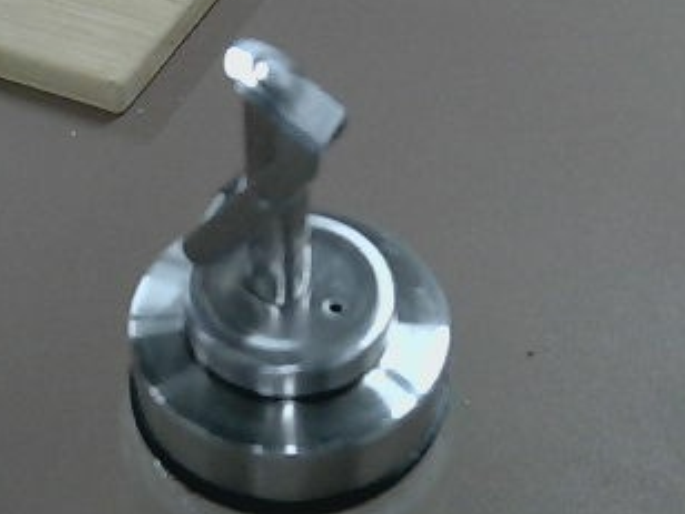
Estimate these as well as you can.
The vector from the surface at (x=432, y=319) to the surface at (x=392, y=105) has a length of 0.302 m.
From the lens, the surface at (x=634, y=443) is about 0.345 m away.
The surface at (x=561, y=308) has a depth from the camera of 0.383 m.
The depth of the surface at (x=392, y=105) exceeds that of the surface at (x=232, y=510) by 0.302 m.
